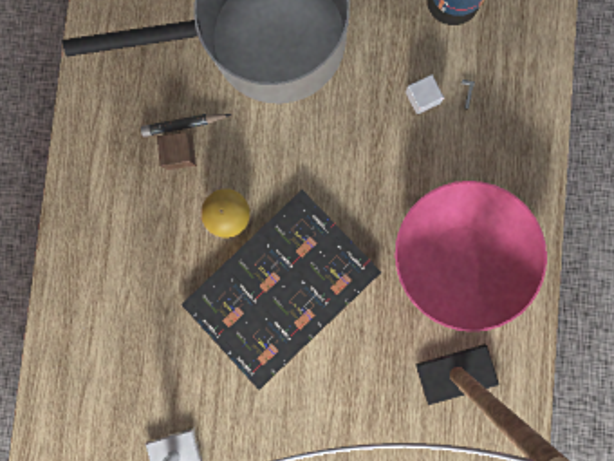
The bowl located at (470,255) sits 36.9 in from the camera.
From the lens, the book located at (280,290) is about 36.6 in away.
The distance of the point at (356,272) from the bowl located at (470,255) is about 6.2 in.
